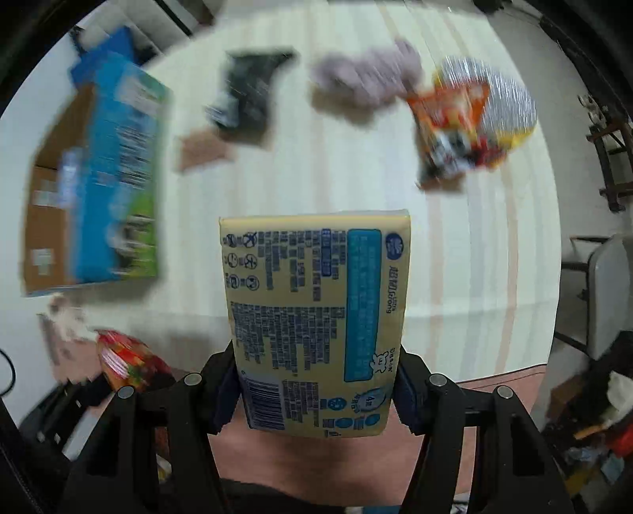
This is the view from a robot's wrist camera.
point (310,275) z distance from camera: 7.3 cm.
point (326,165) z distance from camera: 21.3 cm.
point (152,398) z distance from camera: 6.4 cm.
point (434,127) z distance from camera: 18.0 cm.
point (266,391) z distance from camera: 8.4 cm.
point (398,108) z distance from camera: 19.4 cm.
